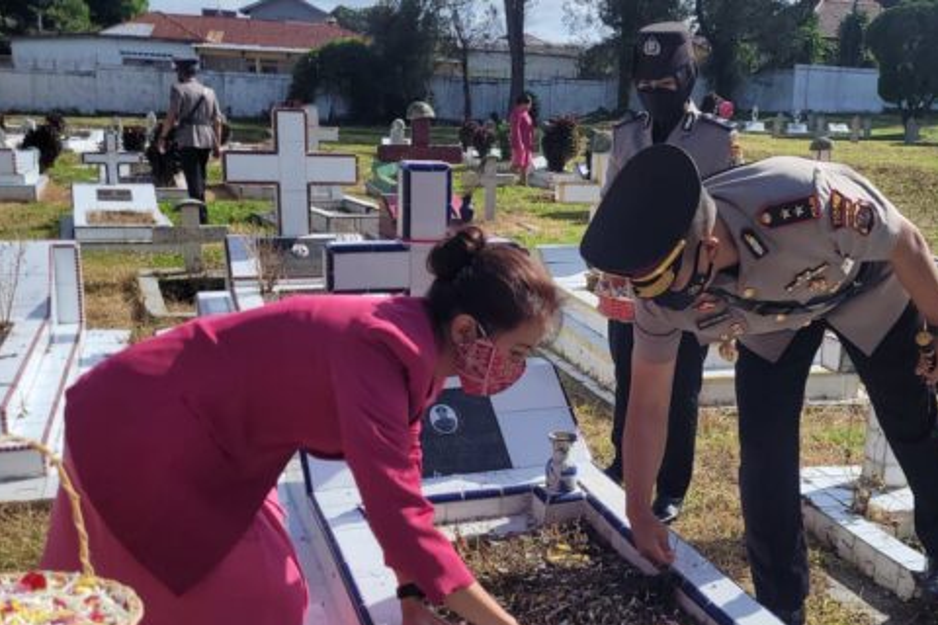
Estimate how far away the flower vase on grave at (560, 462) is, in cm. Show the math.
Endpoints: (564, 430), (559, 494)
True span ~ 20.6 cm
Span in pixels = sqrt((564 - 559)**2 + (494 - 430)**2) = 64 px
Focal length ~ 1080 px
Distance from the camera = focal length * true span / span in pixels = 1080 * 20.6 / 64 = 347.6 cm
